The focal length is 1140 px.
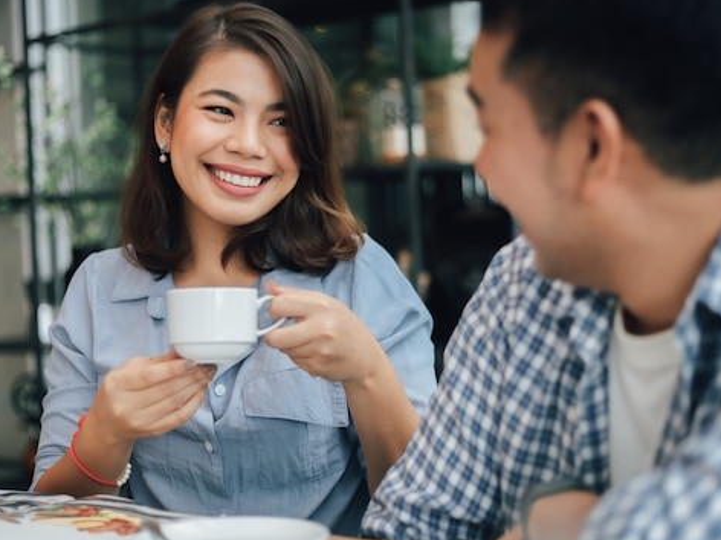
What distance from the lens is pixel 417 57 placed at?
122 inches

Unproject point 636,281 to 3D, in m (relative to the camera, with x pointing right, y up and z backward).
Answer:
(0.22, -0.01, -0.91)

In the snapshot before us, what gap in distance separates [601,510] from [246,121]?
3.36 feet

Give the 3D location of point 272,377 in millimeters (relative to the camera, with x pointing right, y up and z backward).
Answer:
(-125, -154, -1629)

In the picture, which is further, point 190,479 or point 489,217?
point 489,217

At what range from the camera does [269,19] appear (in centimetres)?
173

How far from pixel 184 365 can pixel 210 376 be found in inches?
2.5

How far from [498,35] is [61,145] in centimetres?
358

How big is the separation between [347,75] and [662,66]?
8.20 feet

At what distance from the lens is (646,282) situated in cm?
91

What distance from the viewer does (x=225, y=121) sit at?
1662 millimetres

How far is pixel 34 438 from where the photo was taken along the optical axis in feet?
14.5

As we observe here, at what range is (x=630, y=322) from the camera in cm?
103

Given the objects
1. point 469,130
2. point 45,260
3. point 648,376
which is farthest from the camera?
point 45,260

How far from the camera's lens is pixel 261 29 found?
5.57 feet

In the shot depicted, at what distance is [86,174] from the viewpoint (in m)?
4.23

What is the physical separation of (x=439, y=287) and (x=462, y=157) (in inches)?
14.3

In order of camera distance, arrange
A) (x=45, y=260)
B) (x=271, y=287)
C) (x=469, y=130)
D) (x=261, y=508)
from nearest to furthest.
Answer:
(x=271, y=287) → (x=261, y=508) → (x=469, y=130) → (x=45, y=260)

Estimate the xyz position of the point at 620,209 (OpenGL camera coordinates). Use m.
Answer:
(0.20, 0.05, -0.86)

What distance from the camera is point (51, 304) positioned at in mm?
4346

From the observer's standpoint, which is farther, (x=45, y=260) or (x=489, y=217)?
(x=45, y=260)

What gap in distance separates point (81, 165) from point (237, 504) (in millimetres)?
2835

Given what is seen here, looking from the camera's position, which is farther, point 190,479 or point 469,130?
point 469,130
